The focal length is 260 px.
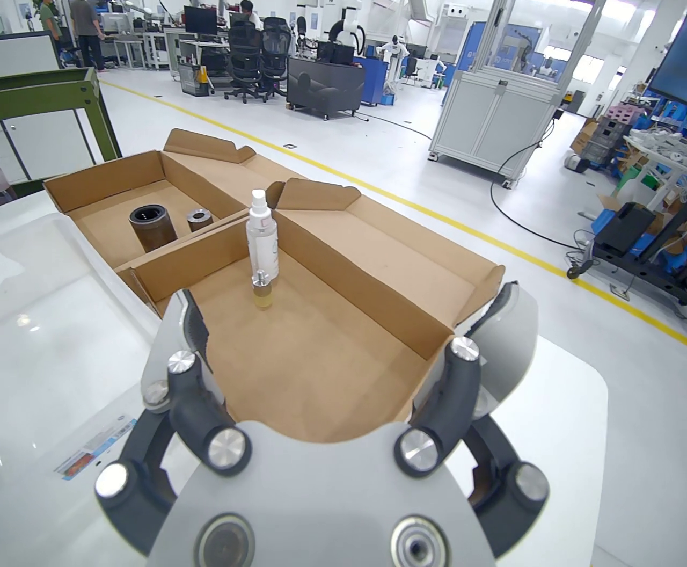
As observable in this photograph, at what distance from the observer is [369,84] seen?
3988mm

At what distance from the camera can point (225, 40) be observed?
10.788ft

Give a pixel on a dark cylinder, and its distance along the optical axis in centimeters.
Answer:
[152, 228], 36.5 centimeters

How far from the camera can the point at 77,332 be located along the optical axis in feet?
1.006

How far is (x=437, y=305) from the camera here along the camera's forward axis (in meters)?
0.327

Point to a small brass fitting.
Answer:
[263,295]

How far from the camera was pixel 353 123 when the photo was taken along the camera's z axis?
3.502 metres

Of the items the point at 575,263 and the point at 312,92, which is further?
the point at 312,92

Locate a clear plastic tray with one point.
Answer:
(49,322)

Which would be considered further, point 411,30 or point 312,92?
point 411,30

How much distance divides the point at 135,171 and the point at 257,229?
0.404 metres

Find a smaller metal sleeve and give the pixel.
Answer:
(199,219)

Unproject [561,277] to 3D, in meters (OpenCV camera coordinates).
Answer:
(1.365, 0.045, 1.467)

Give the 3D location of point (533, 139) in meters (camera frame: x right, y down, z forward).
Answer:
(1.740, -1.141, 2.125)

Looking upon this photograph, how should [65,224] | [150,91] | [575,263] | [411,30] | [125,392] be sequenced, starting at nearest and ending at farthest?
[125,392] < [65,224] < [575,263] < [150,91] < [411,30]

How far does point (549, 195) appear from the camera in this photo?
7.938 ft

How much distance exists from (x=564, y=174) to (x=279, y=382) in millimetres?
4160

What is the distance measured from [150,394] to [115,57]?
23.162 feet

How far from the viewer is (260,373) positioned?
29.5cm

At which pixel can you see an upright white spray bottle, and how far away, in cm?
[262, 235], 33.3 cm

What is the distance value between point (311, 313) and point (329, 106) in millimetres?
3589

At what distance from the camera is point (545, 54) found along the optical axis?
87.91 inches
